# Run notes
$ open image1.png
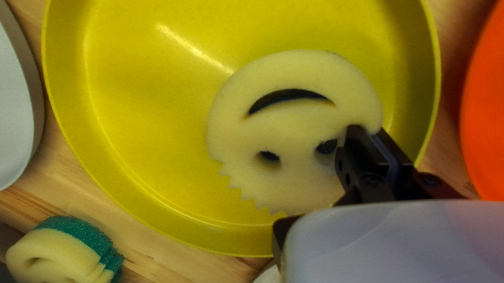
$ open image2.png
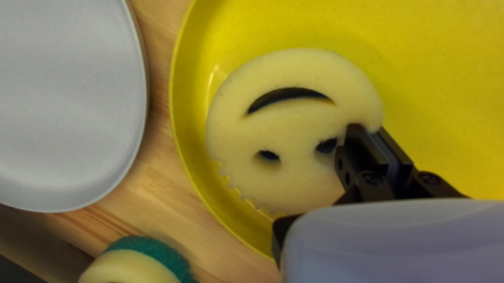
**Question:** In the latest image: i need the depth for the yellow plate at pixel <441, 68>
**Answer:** 162 mm.

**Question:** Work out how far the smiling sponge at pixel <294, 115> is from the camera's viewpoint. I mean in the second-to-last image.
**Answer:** 150 mm.

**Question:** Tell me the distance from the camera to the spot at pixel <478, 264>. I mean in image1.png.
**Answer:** 61 mm.

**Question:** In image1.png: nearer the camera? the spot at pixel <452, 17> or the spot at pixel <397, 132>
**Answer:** The spot at pixel <452, 17>.

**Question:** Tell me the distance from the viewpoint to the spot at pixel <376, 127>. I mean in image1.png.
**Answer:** 143 mm.

